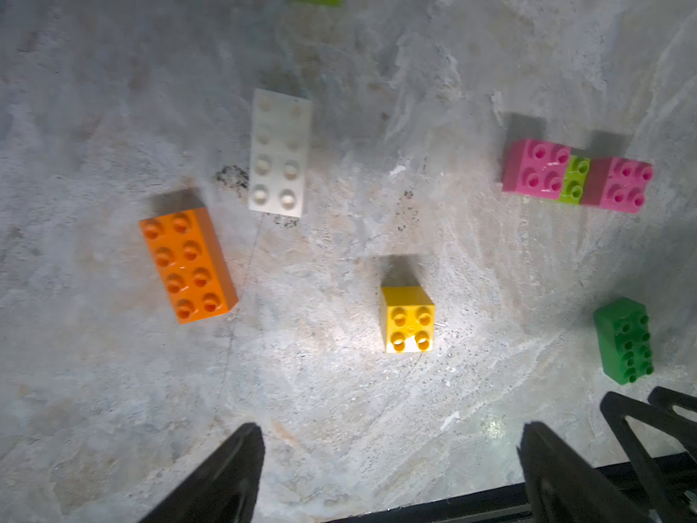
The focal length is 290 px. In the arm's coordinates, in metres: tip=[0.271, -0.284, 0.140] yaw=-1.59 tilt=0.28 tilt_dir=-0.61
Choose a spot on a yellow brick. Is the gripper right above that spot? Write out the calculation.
Yellow brick: pixel (406, 302)
Spot straight below the gripper: (364, 293)
Error right in the picture ≈ 0.027 m
Error up in the picture ≈ 0.005 m (as if seen from straight overhead; perspective puts the point's pixel below the landing spot)
Picture right, in the arm's axes = (cos(yaw), sin(yaw)) = (cos(-1.59), sin(-1.59)) = (-0.019, -1.000)
Picture up, in the arm's axes = (-sin(yaw), cos(yaw)) = (1.000, -0.019)
Move = error right × picture right + error up × picture up = 0.027 × (-0.019, -1.000) + 0.005 × (1.000, -0.019) = (0.004, -0.027) m
New position = tip + move = (0.271, -0.284) + (0.004, -0.027) = (0.275, -0.311) m
Distance to move = √(0.004² + (-0.027)²) = 0.027 m
Lined up (within 0.02 m)? 0.027 ≥ 0.02, so no
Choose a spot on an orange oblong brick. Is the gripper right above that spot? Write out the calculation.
Orange oblong brick: pixel (180, 236)
Spot straight below the gripper: (364, 293)
Error right in the picture ≈ -0.112 m
Error up in the picture ≈ 0.047 m
Picture right, in the arm's axes = (cos(yaw), sin(yaw)) = (cos(-1.59), sin(-1.59)) = (-0.019, -1.000)
Picture up, in the arm's axes = (-sin(yaw), cos(yaw)) = (1.000, -0.019)
Move = error right × picture right + error up × picture up = -0.112 × (-0.019, -1.000) + 0.047 × (1.000, -0.019) = (0.049, 0.111) m
New position = tip + move = (0.271, -0.284) + (0.049, 0.111) = (0.320, -0.173) m
Distance to move = √(0.049² + 0.111²) = 0.121 m
Lined up (within 0.02 m)? 0.121 ≥ 0.02, so no
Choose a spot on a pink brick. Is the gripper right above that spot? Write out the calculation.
Pink brick: pixel (537, 160)
Spot straight below the gripper: (364, 293)
Error right in the picture ≈ 0.110 m
Error up in the picture ≈ 0.089 m
Picture right, in the arm's axes = (cos(yaw), sin(yaw)) = (cos(-1.59), sin(-1.59)) = (-0.019, -1.000)
Picture up, in the arm's axes = (-sin(yaw), cos(yaw)) = (1.000, -0.019)
Move = error right × picture right + error up × picture up = 0.110 × (-0.019, -1.000) + 0.089 × (1.000, -0.019) = (0.087, -0.112) m
New position = tip + move = (0.271, -0.284) + (0.087, -0.112) = (0.358, -0.396) m
Distance to move = √(0.087² + (-0.112)²) = 0.142 m
Lined up (within 0.02 m)? 0.142 ≥ 0.02, so no
